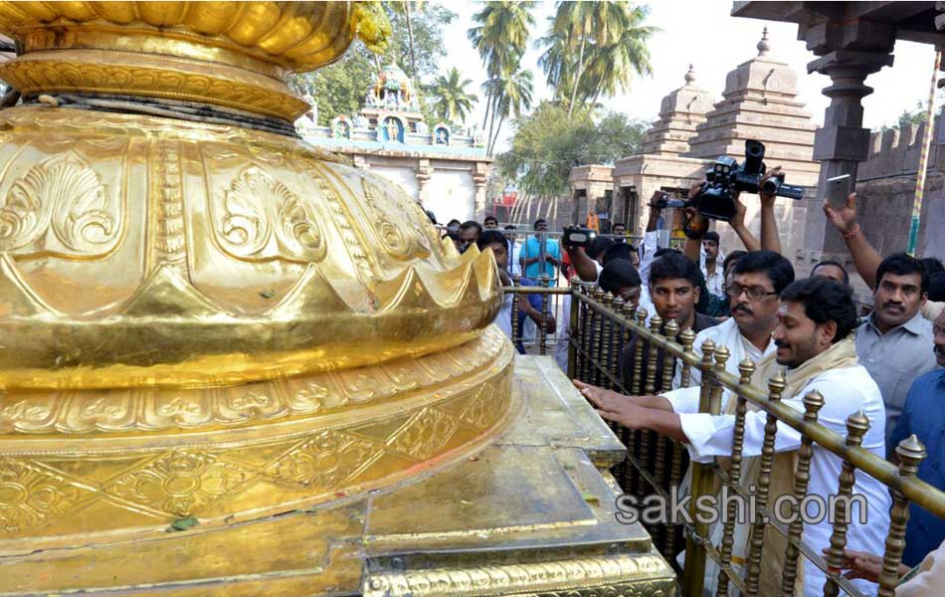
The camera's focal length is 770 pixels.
What's the z-distance of the video camera located at [738, 183] from the camera? 3.36 m
i need the depth for the spot at pixel [263, 406] 1.53 m
Is the spot at pixel [11, 430] less than 2.2 m out from the lens? Answer yes or no. yes
dist the man in grey shirt located at [896, 332] to the spot at pixel [263, 406]? 2.29 m
Determine whether the spot at pixel [28, 321] or the man wearing eyeglasses located at [748, 311] is closer to the camera. the spot at pixel [28, 321]
How far back from the lens is the man in grey shirt located at [896, 332]? 2.75 m
The spot at pixel [369, 313] is how far from the camera? 1.60 m
In the actual world, the man wearing eyeglasses located at [748, 311] is how far from the video camera located at [738, 183]? 0.99 m
